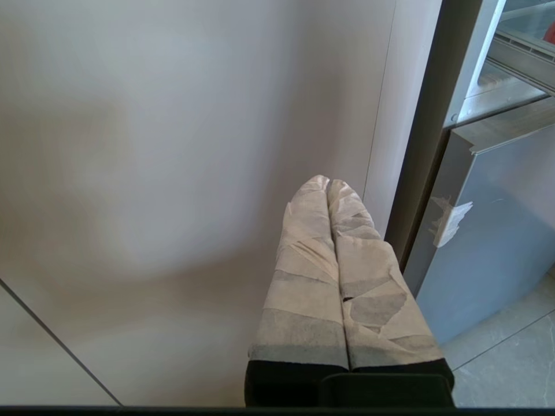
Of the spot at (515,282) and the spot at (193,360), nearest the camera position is the spot at (193,360).
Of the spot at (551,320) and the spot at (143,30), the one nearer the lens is the spot at (143,30).
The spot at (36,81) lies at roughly 30.1 cm from the camera.
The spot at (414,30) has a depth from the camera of 42.3 cm.
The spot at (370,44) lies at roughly 41.0 cm from the camera.
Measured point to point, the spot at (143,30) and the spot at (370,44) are 23.3 cm apart.
